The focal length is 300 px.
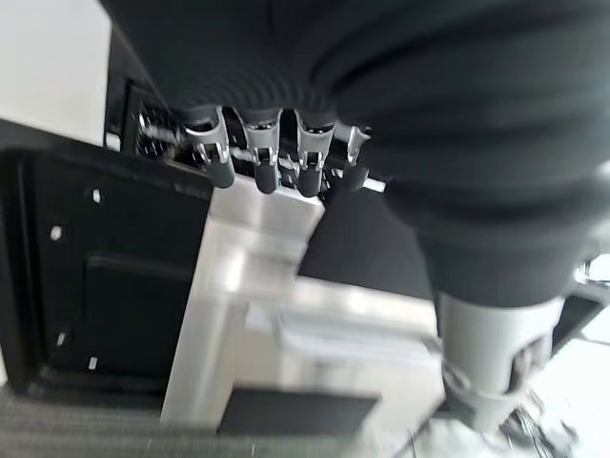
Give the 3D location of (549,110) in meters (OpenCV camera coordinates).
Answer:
(0.036, -0.021, 0.045)

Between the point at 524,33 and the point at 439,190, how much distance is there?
0.028m

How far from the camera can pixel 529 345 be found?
70 millimetres

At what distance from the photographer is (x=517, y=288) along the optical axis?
0.205 feet

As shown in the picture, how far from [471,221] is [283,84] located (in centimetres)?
5.2

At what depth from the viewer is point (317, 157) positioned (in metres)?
0.166

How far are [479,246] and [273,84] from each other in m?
0.059

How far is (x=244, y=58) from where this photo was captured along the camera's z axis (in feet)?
0.215

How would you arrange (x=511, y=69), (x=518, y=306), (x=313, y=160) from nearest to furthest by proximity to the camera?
(x=511, y=69)
(x=518, y=306)
(x=313, y=160)

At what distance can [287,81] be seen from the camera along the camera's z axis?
6.8cm

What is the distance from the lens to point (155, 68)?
74mm

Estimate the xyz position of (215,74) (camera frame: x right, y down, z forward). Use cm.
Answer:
(-2.4, -4.2, 7.3)

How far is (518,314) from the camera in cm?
6.6

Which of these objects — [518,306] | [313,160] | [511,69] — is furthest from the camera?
[313,160]

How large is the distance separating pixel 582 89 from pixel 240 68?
0.064 meters

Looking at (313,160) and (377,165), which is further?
(313,160)

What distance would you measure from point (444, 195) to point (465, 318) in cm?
3.1

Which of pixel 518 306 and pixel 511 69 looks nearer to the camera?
pixel 511 69

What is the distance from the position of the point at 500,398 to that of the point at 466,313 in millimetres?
28

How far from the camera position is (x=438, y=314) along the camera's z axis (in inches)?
3.11

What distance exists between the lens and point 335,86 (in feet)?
0.200

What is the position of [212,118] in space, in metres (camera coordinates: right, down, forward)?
(-0.040, -0.051, 0.119)
